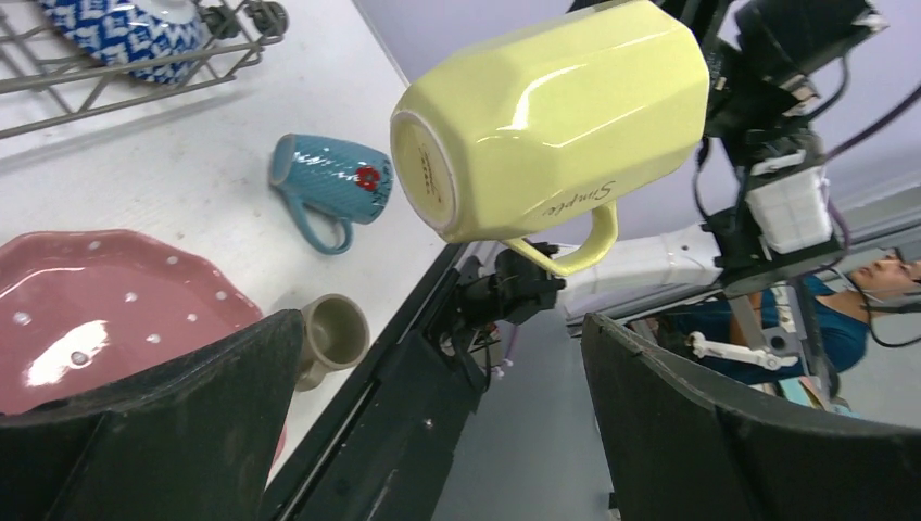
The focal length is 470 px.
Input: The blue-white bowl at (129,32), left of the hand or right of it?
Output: left
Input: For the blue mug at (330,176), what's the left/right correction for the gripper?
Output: left 12.0 cm
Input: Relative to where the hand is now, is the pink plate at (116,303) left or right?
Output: left
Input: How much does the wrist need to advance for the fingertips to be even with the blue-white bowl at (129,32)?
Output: around 27.0 cm
